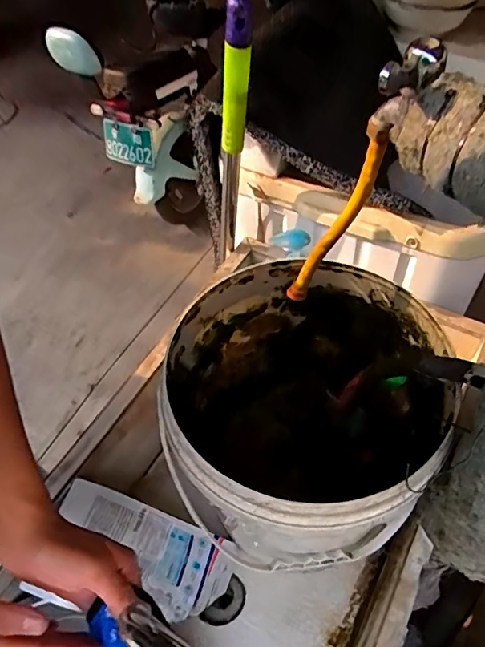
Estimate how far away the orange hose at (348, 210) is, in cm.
47.2
